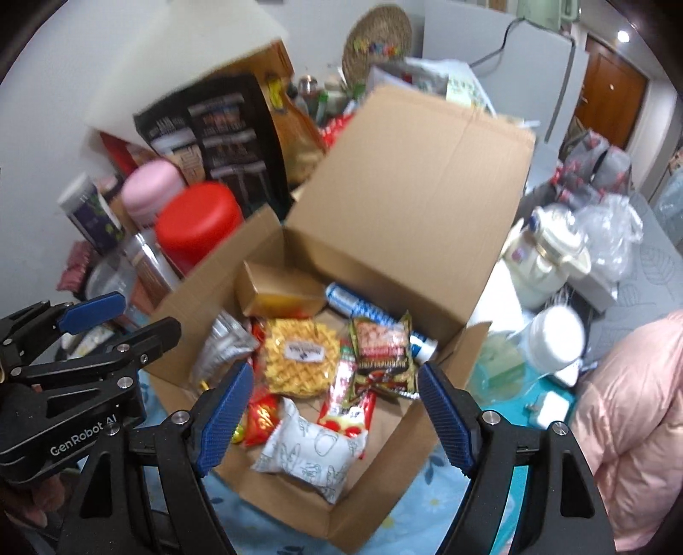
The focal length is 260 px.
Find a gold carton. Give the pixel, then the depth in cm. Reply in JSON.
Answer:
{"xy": [278, 290], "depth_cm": 26.6}

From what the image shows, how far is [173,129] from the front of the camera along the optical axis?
10.32 inches

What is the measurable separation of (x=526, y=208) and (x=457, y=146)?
0.650 feet

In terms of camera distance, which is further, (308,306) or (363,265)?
(308,306)

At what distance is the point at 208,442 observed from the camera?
65 millimetres

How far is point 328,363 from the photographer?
0.864ft

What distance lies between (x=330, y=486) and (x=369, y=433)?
7.4cm

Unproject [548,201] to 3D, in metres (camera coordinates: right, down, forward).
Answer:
(0.427, -0.179, 0.374)

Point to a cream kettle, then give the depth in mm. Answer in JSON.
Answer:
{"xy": [551, 261], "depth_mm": 236}

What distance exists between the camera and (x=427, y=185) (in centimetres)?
25.0

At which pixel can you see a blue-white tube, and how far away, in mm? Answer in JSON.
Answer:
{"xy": [363, 308], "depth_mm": 304}

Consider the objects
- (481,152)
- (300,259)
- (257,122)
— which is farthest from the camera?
(300,259)

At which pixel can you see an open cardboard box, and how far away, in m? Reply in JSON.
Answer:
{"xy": [406, 192], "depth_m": 0.257}

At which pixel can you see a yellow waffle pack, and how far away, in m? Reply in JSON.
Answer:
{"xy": [299, 359], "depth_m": 0.256}

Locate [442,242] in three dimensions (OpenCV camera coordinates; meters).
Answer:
(0.106, -0.048, 0.241)

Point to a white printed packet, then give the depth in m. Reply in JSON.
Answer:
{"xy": [316, 453], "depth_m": 0.202}

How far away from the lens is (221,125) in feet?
0.85

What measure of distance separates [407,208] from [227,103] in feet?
0.80

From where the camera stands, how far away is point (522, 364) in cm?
13.7

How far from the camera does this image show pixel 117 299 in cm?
14.2

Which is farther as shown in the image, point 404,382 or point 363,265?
point 363,265

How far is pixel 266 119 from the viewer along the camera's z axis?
25.0 centimetres

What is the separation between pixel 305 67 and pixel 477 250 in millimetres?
572
